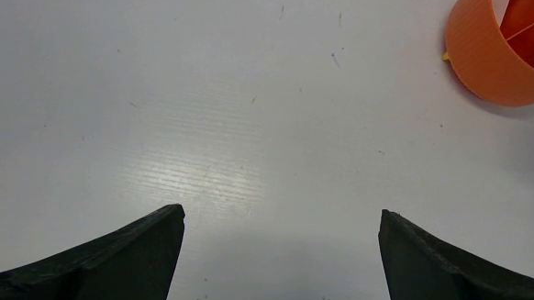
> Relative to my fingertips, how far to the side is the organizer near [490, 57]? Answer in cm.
right by 18.7cm
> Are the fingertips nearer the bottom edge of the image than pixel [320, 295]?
no
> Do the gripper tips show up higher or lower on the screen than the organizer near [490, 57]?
lower
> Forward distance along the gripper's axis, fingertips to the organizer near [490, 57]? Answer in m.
0.215m
